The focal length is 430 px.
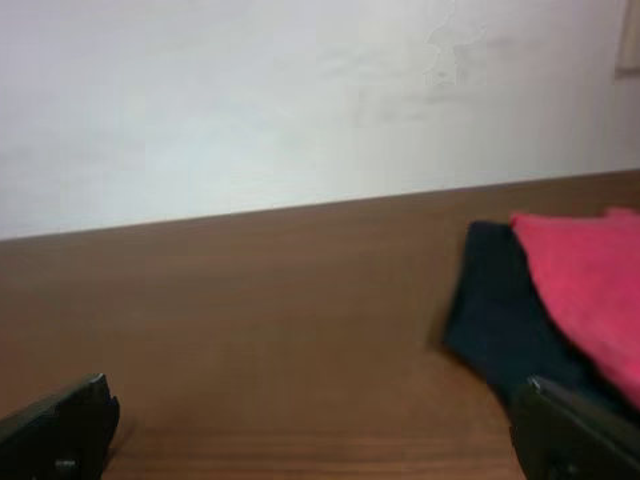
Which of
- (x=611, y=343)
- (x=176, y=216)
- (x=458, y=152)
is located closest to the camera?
(x=611, y=343)

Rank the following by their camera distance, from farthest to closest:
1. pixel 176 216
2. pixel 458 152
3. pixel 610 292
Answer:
pixel 176 216 > pixel 458 152 > pixel 610 292

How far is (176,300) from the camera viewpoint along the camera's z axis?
486 millimetres

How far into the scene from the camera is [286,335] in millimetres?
413

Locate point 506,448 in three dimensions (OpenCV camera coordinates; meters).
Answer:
(0.124, 0.139, 0.288)

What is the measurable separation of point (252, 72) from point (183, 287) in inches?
11.39

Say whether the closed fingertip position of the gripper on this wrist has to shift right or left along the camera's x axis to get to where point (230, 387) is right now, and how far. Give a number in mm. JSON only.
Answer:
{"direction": "left", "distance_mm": 75}

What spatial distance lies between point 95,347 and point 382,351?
290 millimetres

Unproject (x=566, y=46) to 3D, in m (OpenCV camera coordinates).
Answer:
(0.305, -0.240, 0.536)

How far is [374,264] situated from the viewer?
49.6 centimetres

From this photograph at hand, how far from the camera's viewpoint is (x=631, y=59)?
0.54m

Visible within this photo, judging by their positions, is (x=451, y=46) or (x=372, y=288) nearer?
(x=372, y=288)

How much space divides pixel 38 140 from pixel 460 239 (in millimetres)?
603

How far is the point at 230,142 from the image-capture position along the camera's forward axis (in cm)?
60.9

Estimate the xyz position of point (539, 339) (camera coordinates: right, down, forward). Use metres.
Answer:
(0.174, 0.079, 0.346)

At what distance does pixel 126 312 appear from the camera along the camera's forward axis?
0.48 metres

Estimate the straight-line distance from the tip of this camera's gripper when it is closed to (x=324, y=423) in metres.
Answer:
0.25

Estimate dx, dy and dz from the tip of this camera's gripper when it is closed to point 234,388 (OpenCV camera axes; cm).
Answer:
(-7.1, 9.1, 27.0)

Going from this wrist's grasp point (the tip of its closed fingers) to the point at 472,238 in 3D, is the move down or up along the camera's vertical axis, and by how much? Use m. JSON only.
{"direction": "up", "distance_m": 0.037}

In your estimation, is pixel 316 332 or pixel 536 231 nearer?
pixel 316 332

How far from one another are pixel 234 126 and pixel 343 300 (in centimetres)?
30.4

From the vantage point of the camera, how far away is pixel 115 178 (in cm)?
64.2

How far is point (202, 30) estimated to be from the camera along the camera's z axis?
0.54 meters

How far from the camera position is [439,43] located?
0.54m

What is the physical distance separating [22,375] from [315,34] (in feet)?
1.64

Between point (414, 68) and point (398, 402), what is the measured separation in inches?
16.28

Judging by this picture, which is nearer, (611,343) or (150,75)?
(611,343)
